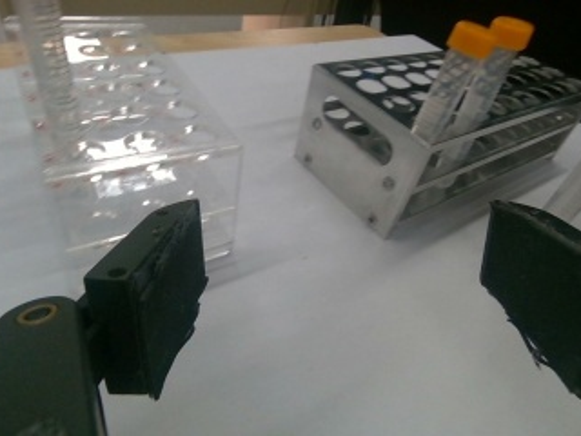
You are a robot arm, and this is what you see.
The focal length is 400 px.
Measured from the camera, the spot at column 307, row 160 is 11.6 in away.
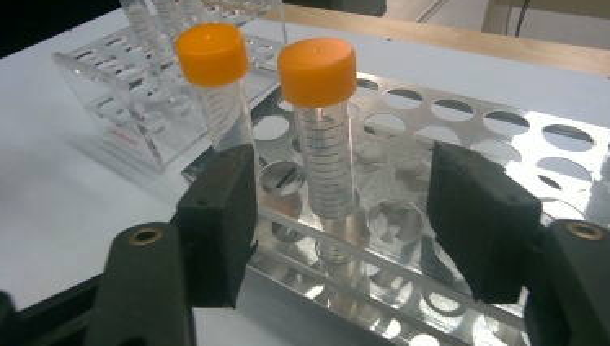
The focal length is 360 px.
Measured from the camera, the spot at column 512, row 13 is 49.9 in away.
